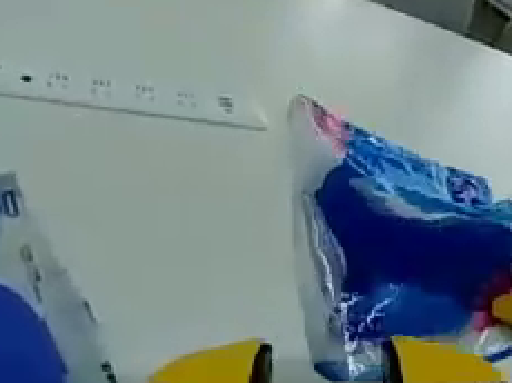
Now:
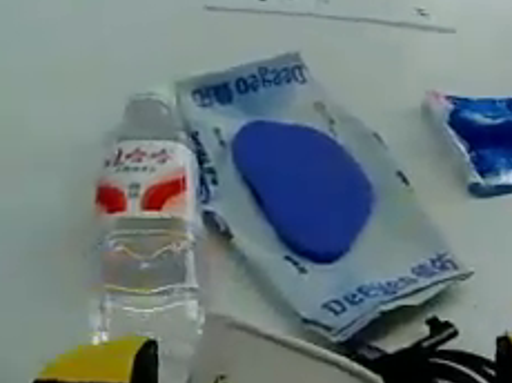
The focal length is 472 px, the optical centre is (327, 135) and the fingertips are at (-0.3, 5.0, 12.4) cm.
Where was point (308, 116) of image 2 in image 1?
[9, 268]
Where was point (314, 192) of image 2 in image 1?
out of view
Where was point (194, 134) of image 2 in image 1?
out of view
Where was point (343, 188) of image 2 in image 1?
[34, 379]
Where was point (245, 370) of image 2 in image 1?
out of view
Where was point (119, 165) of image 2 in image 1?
out of view
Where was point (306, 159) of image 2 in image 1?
out of view
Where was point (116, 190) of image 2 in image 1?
out of view
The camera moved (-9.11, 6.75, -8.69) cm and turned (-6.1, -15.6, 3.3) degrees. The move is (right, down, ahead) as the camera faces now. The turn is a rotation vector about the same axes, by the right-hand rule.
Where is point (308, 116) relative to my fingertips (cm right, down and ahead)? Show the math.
Same point in image 1: (9, 268)
Lens distortion: too large to triangulate
Depth by eye ≈ 33.6 cm
Right of the camera = (x - centre x) × depth / focal length = (308 - 327) × 33.6 / 472 = -1.4 cm
Down from the camera = (y - centre y) × depth / focal length = (116 - 135) × 33.6 / 472 = -1.4 cm
Offset = (right, down, depth) - fingertips = (-1.4, -1.4, 33.6) - (-0.3, 5.0, 12.4) = (-1.1, -6.4, 21.2) cm
Would closing now pinch that exact spot? no
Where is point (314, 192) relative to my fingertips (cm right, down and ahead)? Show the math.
Same point in image 1: out of view, so can't triangulate
Depth by eye ≈ 28.4 cm
Right of the camera = (x - centre x) × depth / focal length = (314 - 327) × 28.4 / 472 = -0.8 cm
Down from the camera = (y - centre y) × depth / focal length = (192 - 135) × 28.4 / 472 = 3.4 cm
Offset = (right, down, depth) - fingertips = (-0.8, 3.4, 28.4) - (-0.3, 5.0, 12.4) = (-0.5, -1.6, 16.0) cm
Would closing now pinch that exact spot? no
